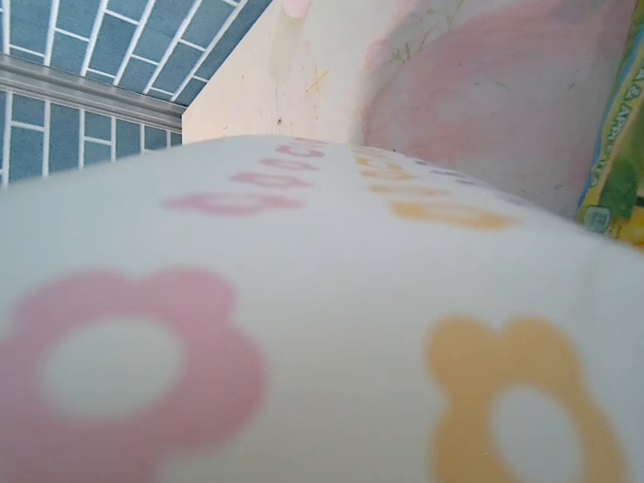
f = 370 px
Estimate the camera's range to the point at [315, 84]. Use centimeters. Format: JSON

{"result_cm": 33.1}

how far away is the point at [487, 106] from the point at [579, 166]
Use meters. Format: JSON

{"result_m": 0.058}

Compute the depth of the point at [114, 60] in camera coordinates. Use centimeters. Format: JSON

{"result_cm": 51.4}

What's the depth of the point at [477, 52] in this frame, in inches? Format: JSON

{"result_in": 8.5}

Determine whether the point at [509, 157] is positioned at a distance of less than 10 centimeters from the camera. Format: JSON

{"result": false}

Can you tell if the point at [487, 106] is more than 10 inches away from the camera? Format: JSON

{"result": false}

